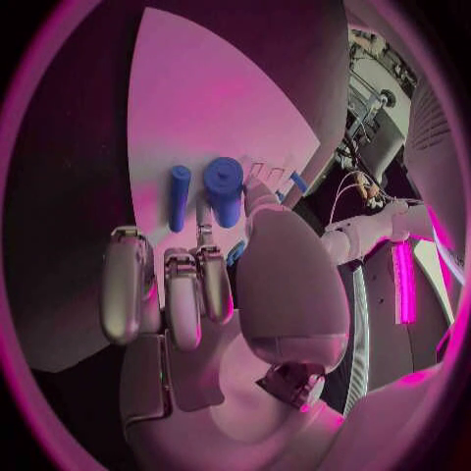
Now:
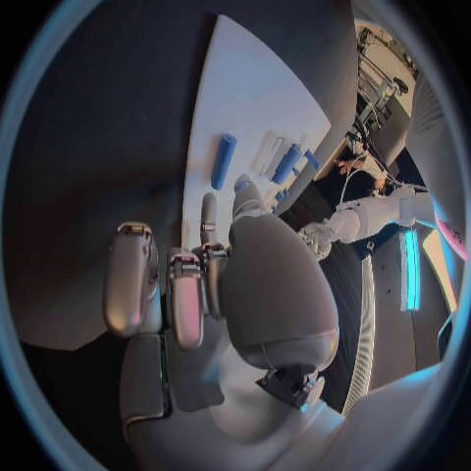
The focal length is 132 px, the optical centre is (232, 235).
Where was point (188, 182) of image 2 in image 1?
[141, 225]
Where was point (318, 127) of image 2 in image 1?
[305, 145]
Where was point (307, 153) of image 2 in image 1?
[293, 175]
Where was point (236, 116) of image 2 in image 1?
[193, 141]
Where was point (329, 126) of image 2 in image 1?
[317, 143]
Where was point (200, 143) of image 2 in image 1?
[147, 181]
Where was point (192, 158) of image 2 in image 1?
[140, 199]
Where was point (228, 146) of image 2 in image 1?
[180, 183]
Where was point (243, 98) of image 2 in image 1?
[200, 117]
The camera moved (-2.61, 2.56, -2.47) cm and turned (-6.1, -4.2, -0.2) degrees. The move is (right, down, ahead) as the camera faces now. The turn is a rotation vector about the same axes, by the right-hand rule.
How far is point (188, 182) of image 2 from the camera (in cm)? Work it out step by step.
In image 1: (141, 225)
Lens distortion: too large to triangulate
Estimated depth ≈ 12.6 cm
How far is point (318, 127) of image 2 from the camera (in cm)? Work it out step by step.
In image 1: (305, 145)
Lens distortion: too large to triangulate
Estimated depth ≈ 21.8 cm
